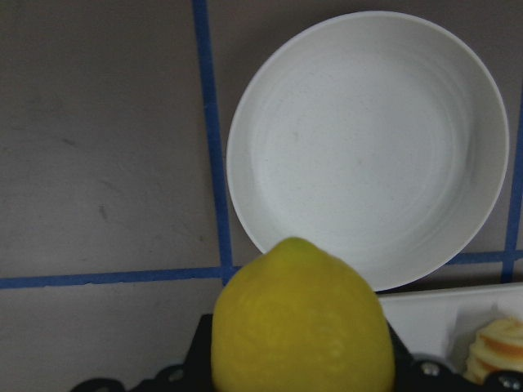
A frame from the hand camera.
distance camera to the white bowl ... 28.4 centimetres
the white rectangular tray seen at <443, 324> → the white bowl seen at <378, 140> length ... 17.3 centimetres
